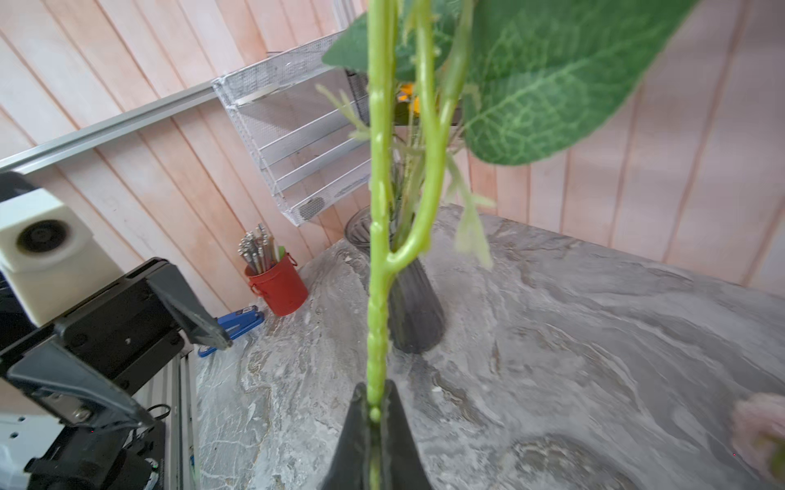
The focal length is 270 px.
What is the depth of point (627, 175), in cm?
41.3
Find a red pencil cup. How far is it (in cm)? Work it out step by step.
Location: (276, 284)
Edge pixels: (270, 268), (288, 314)
Size in pixels = √((288 - 270)² + (314 - 268)²) = 49 px
Physical size ≈ 11.1 cm
Depth = focal length × physical size / size in pixels = 270 × 11.1 / 49 = 61.2 cm
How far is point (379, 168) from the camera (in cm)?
6.8
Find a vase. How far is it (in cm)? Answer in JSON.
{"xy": [415, 319], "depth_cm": 40.6}
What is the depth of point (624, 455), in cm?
27.7
